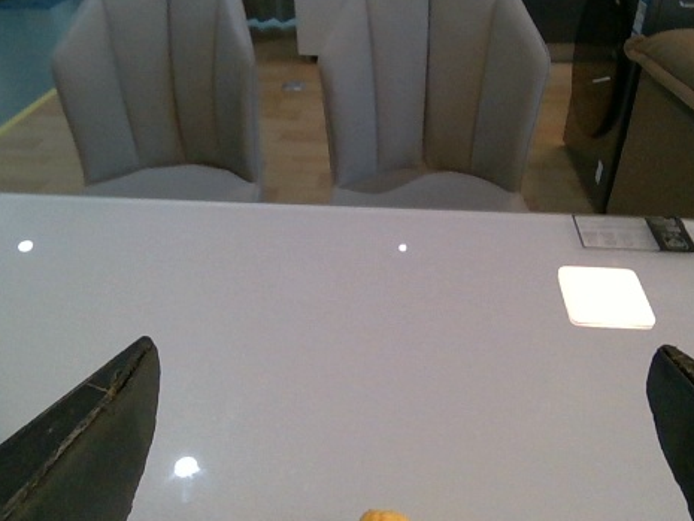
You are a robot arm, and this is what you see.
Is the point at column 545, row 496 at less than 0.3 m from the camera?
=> No
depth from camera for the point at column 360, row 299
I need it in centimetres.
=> 65.1
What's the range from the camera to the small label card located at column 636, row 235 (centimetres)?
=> 73.8
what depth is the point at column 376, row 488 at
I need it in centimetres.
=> 46.1
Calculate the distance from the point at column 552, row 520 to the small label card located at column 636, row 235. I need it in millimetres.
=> 430
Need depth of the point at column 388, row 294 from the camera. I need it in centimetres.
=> 65.7
